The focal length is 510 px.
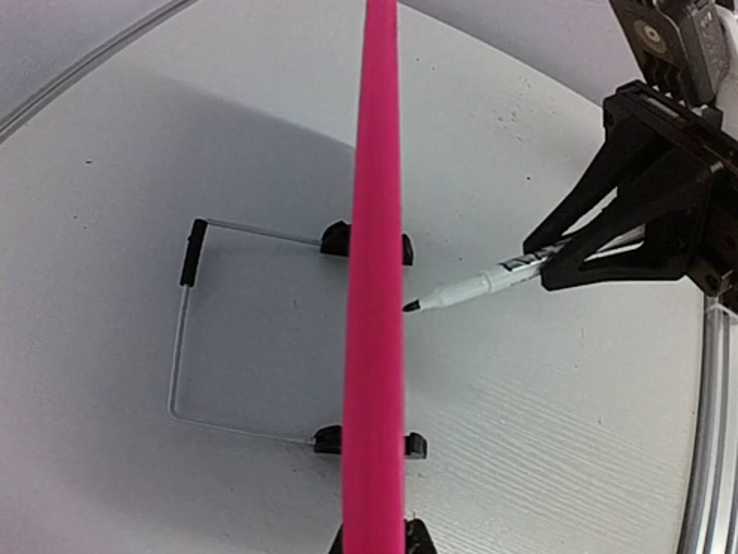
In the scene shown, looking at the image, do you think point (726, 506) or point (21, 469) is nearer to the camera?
point (21, 469)

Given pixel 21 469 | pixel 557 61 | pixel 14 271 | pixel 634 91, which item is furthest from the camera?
pixel 557 61

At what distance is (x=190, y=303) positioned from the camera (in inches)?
13.98

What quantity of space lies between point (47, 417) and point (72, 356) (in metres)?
0.047

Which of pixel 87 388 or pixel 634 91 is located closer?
pixel 634 91

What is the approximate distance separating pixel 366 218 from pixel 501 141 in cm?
50.8

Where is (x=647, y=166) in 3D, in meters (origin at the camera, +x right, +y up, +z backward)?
(0.123, 0.049, -0.198)

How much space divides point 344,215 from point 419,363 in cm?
14.0

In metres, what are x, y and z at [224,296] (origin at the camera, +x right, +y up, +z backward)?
(-0.106, -0.014, -0.365)

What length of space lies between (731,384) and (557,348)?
215mm

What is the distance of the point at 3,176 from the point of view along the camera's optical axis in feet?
1.217

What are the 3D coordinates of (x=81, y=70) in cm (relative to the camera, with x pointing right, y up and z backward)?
(-31.4, 22.3, -46.3)

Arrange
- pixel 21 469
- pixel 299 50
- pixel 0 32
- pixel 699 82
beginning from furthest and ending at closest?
pixel 299 50 > pixel 0 32 > pixel 21 469 > pixel 699 82

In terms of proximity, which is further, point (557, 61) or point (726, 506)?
point (557, 61)

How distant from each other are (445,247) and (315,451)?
20.7 centimetres

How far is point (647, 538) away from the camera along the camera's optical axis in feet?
1.087

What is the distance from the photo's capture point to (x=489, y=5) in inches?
24.85

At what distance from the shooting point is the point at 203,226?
15.24 inches

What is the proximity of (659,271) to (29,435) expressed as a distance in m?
0.383

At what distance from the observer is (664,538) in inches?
13.12

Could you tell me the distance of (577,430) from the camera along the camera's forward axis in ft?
1.214

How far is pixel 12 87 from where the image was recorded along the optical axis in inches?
16.13

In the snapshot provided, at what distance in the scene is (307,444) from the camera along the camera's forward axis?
32.3cm
